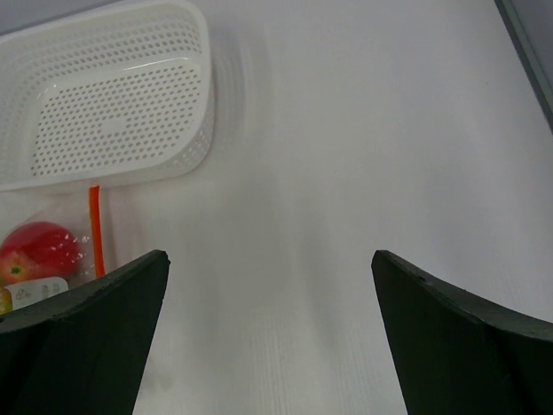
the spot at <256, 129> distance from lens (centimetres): 45.9
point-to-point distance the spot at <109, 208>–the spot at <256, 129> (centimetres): 22.5
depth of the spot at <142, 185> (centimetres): 46.7
